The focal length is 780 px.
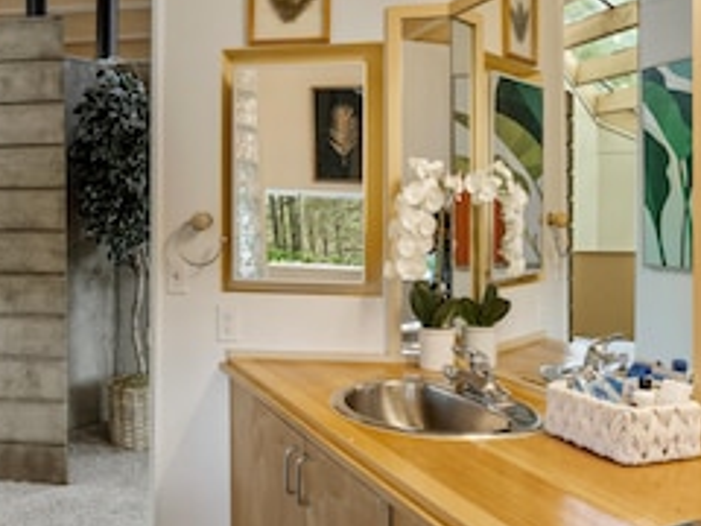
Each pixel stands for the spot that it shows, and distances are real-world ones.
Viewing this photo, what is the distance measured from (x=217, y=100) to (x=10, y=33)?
1884mm

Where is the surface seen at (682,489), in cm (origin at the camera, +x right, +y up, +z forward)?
(52, -36, 134)

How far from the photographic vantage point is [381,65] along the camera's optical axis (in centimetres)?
238

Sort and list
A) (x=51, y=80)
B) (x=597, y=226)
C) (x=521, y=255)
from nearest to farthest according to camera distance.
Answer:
(x=597, y=226)
(x=521, y=255)
(x=51, y=80)

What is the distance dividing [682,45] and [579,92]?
0.34 meters

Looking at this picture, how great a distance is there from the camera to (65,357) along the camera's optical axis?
3.76m

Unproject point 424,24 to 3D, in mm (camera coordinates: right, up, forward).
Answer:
(218, 738, 2366)

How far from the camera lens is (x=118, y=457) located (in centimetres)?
416

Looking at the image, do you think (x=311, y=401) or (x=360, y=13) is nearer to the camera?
(x=311, y=401)

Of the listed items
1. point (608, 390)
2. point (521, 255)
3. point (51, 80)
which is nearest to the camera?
point (608, 390)

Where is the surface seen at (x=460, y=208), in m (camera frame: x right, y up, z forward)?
(0.31, 0.17, 2.34)

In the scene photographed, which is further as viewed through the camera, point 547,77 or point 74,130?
point 74,130

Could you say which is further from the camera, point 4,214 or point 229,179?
point 4,214

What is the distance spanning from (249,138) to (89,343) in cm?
240

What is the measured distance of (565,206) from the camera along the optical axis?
1968 mm

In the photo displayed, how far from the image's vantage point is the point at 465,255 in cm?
233

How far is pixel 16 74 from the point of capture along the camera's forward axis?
3.69 metres

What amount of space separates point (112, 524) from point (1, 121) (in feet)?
6.54

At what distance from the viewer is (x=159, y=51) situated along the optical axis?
2.43 meters

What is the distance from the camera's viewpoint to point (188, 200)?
246 cm

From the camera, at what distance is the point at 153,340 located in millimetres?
2508

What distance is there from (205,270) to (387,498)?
4.20 ft

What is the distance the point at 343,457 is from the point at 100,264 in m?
3.15
